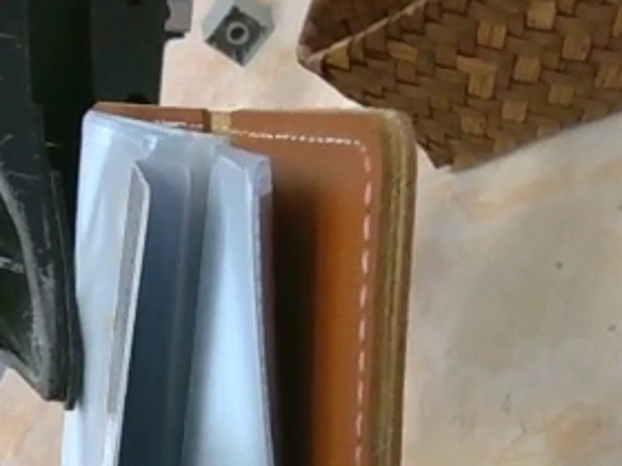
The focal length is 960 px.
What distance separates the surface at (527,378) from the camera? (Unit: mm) Approximately 323 millimeters.
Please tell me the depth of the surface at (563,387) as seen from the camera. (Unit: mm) Approximately 310 millimeters.
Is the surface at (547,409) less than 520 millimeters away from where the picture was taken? Yes.
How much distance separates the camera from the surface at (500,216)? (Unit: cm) Approximately 37.2 centimeters.
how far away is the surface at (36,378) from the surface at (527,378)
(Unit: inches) Approximately 6.9 inches.
